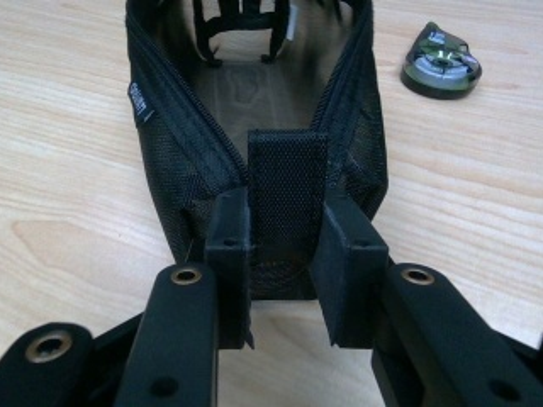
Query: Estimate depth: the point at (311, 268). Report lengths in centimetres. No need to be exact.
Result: Close to 10 cm.
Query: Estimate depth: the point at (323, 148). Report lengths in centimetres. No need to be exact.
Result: Close to 8 cm.
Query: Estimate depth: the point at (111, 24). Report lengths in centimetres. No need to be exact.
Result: Close to 31 cm.
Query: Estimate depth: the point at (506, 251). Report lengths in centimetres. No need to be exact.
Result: Close to 17 cm.
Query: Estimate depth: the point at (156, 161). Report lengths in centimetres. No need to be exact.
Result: Close to 11 cm.
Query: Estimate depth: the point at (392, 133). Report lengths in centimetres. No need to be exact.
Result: Close to 23 cm.
